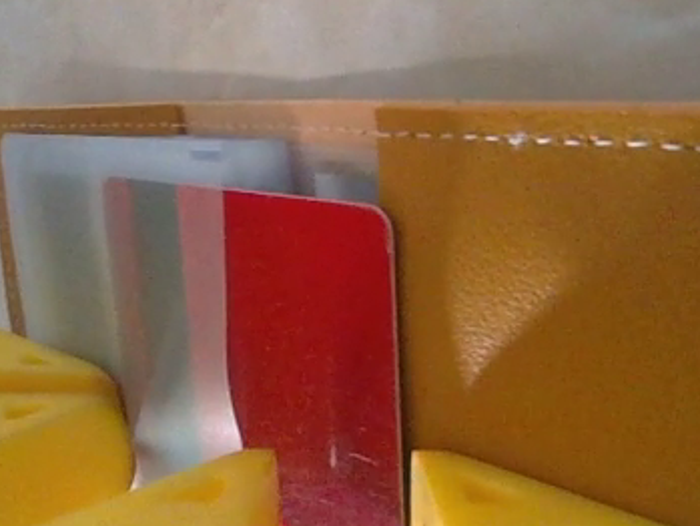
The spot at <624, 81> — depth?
2.9 inches

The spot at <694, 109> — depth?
2.6 inches

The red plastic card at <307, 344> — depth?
3.9 inches

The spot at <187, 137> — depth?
4.5 inches

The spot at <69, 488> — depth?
4.6 inches

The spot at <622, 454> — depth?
3.0 inches

